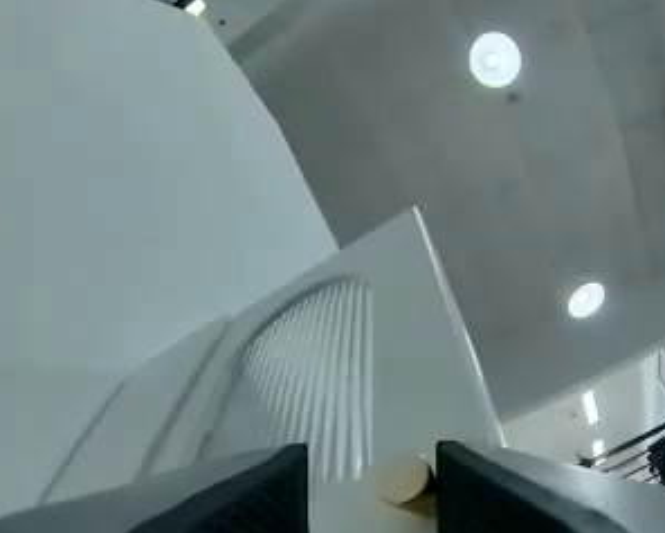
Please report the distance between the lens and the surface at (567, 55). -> Depth: 3.433 m.
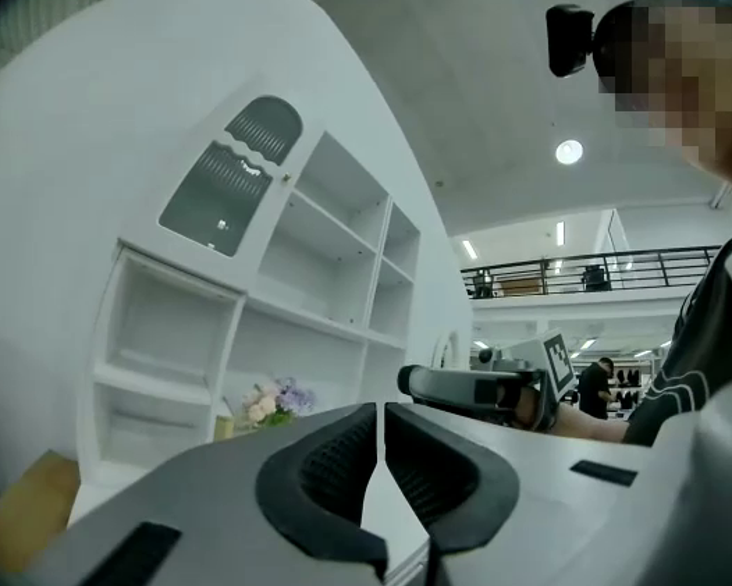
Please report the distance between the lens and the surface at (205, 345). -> Depth: 0.571 m.
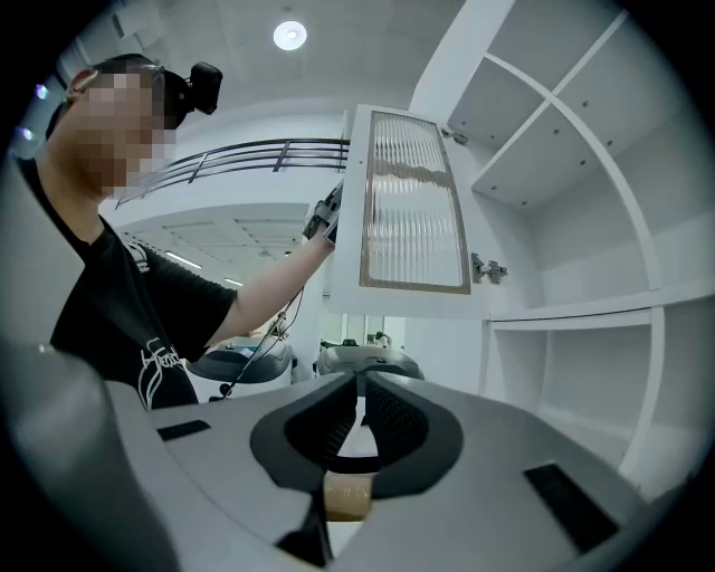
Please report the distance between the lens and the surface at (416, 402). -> Depth: 0.063 m.
